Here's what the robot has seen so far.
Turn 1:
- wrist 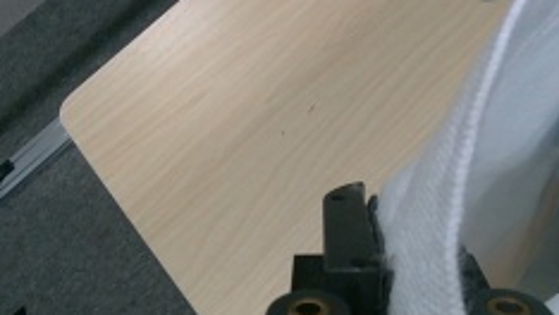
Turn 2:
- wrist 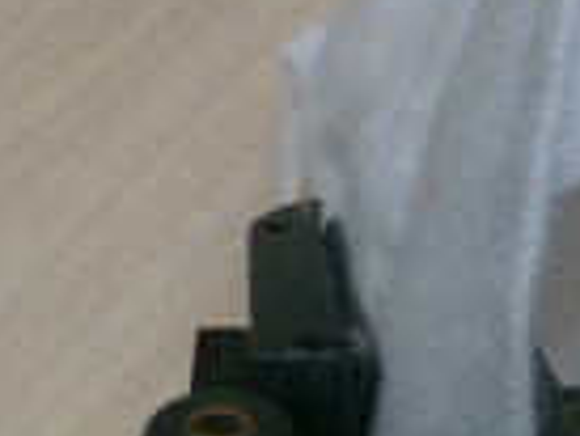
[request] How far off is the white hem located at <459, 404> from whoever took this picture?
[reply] About 0.08 m.
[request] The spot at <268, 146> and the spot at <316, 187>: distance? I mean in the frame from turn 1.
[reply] Estimated: 0.06 m.
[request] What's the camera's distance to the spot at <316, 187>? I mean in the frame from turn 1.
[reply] 0.44 m or so.
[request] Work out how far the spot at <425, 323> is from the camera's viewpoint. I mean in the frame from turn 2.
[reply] 0.08 m or so.
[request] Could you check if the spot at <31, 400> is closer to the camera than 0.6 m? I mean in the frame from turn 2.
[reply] yes
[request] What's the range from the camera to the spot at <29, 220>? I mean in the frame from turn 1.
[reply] Roughly 1.52 m from the viewpoint.
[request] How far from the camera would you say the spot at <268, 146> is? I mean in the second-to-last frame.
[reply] 0.47 m or so.
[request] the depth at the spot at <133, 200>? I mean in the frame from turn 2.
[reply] Approximately 0.26 m.
